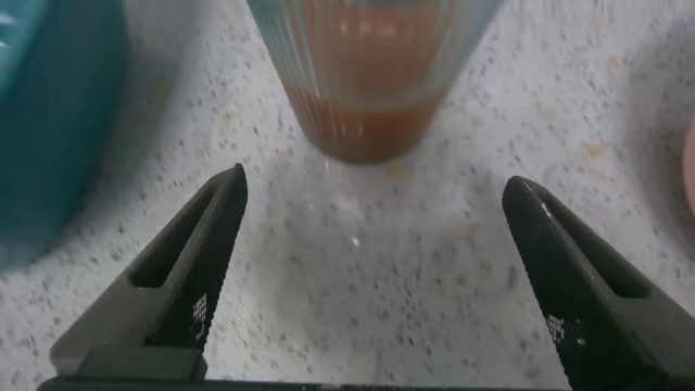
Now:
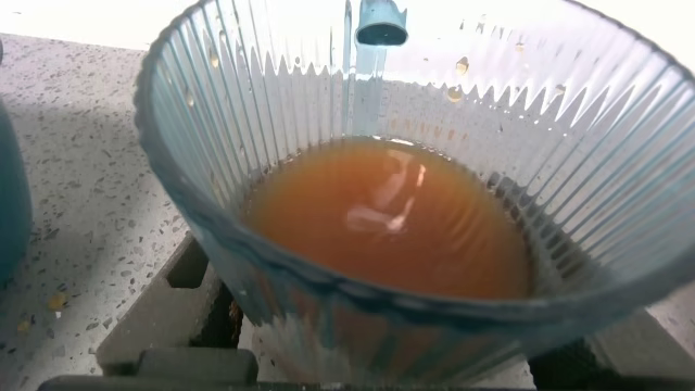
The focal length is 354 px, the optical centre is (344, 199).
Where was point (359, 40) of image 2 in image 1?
out of view
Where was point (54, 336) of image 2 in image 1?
[167, 109]
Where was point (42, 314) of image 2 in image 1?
[155, 96]
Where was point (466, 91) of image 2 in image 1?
out of view
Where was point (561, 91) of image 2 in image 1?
out of view
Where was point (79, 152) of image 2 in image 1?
out of view
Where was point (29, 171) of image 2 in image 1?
out of view
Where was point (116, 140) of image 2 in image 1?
out of view
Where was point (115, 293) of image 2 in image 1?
[199, 83]
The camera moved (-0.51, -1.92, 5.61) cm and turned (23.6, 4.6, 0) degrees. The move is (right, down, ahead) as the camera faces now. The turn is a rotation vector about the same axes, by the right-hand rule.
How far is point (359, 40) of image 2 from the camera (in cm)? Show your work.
In image 1: out of view, so can't triangulate
Estimated depth ≈ 11.9 cm
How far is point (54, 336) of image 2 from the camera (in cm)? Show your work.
In image 1: (167, 109)
Lens distortion: small
With the camera's turn undone = (167, 109) rotated by (-23.6, -4.6, 0) degrees = (133, 257)
Disparity in x = 133 - 54 = 79 px
Pixels from centre = 133 - 344 = -211 px
Depth = (focal length · move right - pixels from centre · move ahead) / disparity = (354 · (-0.51) - (-211) · 5.61) / 79 = (-180.54 - (-1183.71)) / 79 = 1003.17 / 79 = 12.7 cm
